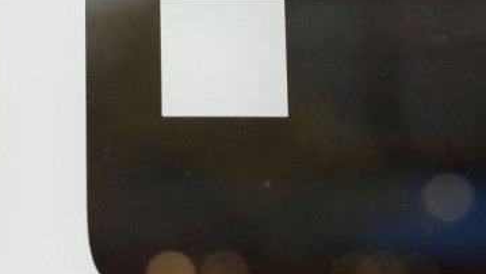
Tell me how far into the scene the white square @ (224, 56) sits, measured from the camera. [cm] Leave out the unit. 48.9
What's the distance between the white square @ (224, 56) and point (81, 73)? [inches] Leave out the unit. 2.4
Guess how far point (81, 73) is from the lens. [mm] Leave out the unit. 489
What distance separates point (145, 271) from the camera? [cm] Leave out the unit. 48.2
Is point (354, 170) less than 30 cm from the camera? no
